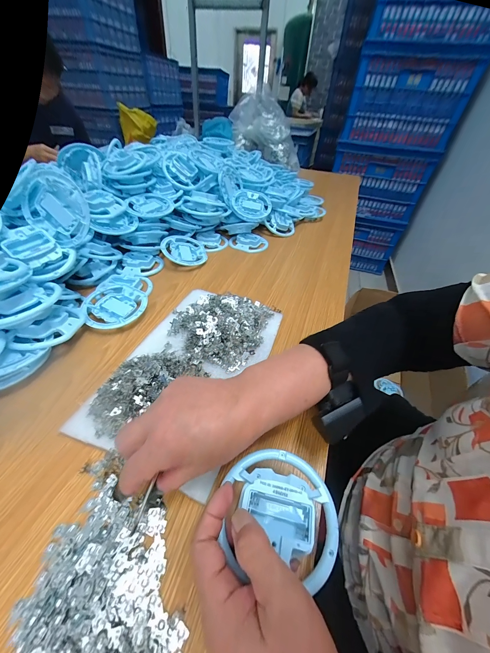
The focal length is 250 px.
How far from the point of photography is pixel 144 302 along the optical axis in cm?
43.9

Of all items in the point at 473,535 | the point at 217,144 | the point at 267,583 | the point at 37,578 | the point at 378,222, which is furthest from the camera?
the point at 378,222

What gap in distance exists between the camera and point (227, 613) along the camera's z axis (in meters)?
0.150

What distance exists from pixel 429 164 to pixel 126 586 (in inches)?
80.00

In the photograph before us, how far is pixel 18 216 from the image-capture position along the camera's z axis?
0.409 meters

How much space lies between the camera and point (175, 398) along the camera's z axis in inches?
8.50

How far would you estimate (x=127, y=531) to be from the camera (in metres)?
0.224

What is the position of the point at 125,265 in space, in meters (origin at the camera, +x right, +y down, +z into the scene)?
(-0.265, -0.136, 0.547)

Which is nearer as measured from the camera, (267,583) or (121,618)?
(267,583)

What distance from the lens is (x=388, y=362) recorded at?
336mm

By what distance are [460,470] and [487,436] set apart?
3.7 cm

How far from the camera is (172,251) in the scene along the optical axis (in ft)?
1.905

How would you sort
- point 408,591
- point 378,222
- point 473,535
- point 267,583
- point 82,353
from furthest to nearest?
point 378,222 > point 82,353 > point 408,591 > point 473,535 > point 267,583

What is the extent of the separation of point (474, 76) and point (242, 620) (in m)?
1.877

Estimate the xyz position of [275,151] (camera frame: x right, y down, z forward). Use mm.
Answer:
(137, -786, 1111)

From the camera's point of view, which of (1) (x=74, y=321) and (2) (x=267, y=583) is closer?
(2) (x=267, y=583)

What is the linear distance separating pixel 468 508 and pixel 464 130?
1.895 meters

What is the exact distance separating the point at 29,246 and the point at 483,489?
58.2cm

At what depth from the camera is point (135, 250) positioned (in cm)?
56.3

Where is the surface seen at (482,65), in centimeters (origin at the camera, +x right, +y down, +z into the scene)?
(101.8, -112.1, 106.1)

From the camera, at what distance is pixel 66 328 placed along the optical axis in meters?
0.362

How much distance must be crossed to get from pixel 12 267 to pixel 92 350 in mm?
151

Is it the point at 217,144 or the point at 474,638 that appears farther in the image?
the point at 217,144
